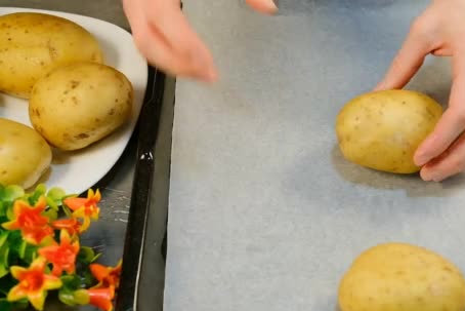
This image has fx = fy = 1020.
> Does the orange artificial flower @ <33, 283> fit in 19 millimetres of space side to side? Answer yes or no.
no
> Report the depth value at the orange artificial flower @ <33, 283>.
71.3 centimetres
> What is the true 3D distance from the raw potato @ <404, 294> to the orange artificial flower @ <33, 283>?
25.9 centimetres
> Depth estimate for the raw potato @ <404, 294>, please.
70.2 centimetres
